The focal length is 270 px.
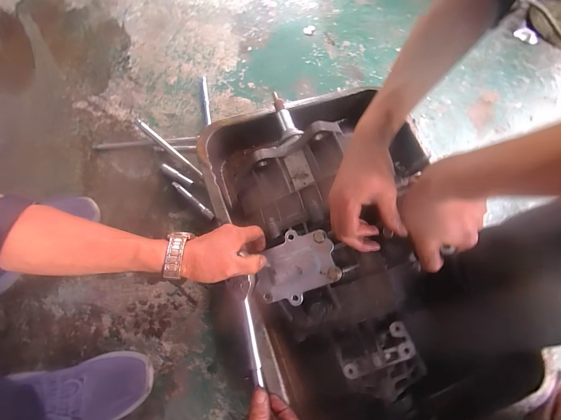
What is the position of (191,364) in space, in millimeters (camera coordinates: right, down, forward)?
(-162, 283, 484)

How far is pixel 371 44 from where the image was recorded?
0.747 metres

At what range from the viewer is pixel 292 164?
0.431 meters

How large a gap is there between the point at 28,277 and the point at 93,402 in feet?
0.918

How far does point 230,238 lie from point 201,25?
2.417ft

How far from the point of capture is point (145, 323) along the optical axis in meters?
0.499

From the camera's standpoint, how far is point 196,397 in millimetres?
469

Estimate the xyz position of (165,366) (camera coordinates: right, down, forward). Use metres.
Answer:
(-0.209, 0.284, 0.480)

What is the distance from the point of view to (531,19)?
803 mm

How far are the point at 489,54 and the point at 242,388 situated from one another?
104.9 centimetres

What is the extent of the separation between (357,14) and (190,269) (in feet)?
2.855

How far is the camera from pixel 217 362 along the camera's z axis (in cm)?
48.5

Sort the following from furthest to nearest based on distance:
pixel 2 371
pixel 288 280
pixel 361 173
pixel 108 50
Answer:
pixel 108 50 > pixel 2 371 > pixel 288 280 > pixel 361 173

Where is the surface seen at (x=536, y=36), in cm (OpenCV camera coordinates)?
(76.2, -51.6, 78.9)

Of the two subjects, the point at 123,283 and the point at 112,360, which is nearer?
the point at 112,360

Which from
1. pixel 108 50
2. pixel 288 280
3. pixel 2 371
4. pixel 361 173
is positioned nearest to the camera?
pixel 361 173

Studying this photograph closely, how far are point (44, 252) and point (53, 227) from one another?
1.10 inches

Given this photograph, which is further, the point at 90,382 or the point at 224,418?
the point at 224,418

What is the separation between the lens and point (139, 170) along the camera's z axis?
1.965 feet

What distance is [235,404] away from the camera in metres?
0.468

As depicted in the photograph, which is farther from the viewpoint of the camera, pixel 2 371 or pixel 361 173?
pixel 2 371

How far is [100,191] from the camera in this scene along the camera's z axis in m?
0.574

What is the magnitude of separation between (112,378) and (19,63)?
1386mm
